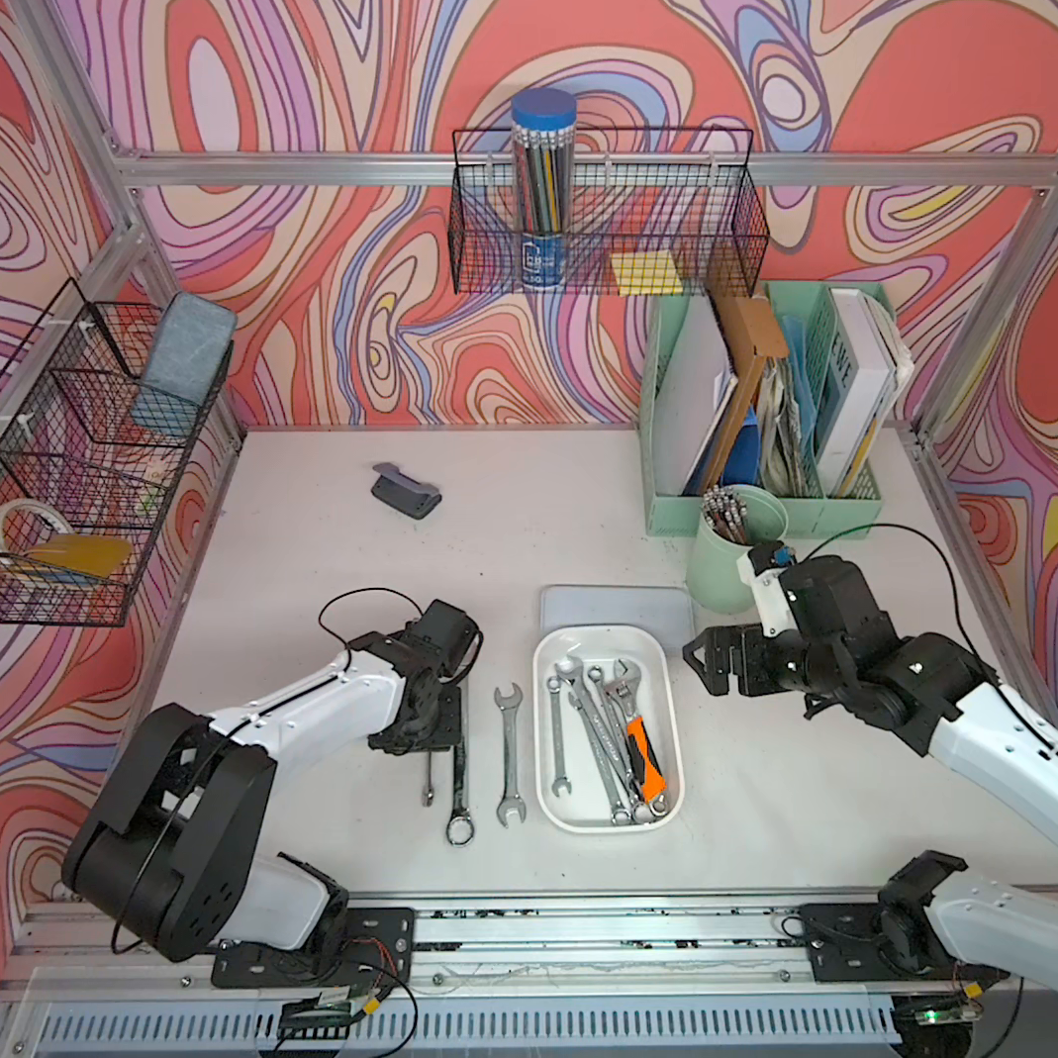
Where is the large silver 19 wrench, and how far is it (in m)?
(571, 671), 0.936 m
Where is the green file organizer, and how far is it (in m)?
(797, 388), 0.945 m
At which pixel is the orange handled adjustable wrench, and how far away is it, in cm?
(653, 798), 82.0 cm
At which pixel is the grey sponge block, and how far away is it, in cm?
(194, 336), 82.3 cm
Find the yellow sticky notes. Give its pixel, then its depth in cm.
(654, 270), 92.7 cm
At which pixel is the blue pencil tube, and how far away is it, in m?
(543, 184), 0.770 m
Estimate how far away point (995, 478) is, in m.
1.062
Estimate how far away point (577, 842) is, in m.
0.822
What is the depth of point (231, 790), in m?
0.440
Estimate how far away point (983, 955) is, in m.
0.602
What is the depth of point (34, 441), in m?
0.743
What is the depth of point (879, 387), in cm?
94.3
